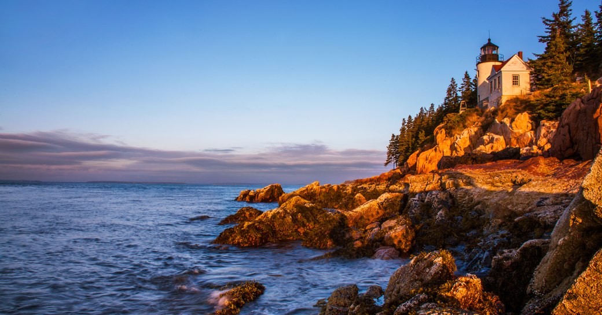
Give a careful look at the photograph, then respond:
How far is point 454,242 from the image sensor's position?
1298 centimetres

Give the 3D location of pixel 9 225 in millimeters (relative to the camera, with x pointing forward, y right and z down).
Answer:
(22156, -18673, 4376)

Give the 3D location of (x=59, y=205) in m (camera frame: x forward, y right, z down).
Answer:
(38.59, -26.97, 5.36)

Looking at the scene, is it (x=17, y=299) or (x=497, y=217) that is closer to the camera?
(x=17, y=299)

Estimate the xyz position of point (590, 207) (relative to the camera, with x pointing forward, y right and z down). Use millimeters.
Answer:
(4742, 3973, 683)

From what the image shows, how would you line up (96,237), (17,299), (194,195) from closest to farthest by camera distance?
(17,299) < (96,237) < (194,195)

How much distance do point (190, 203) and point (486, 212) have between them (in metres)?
42.5

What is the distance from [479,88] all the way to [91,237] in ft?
174

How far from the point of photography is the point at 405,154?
68.8m

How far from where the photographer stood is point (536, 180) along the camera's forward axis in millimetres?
13656

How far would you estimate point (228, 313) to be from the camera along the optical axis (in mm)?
8320

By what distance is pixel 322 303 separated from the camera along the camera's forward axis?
28.1ft

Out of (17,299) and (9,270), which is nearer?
(17,299)

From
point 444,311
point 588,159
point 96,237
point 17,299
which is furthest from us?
point 96,237

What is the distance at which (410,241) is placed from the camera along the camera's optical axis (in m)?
14.0

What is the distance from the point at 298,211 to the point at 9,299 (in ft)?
43.2

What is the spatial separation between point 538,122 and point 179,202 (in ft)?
147

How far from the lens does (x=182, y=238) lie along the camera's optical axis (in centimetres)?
1970

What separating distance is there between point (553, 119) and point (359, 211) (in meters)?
26.4

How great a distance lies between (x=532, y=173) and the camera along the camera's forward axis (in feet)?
50.7

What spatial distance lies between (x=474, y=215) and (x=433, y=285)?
9.21m

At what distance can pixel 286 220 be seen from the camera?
19.3 metres

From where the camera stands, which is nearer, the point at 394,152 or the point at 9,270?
the point at 9,270
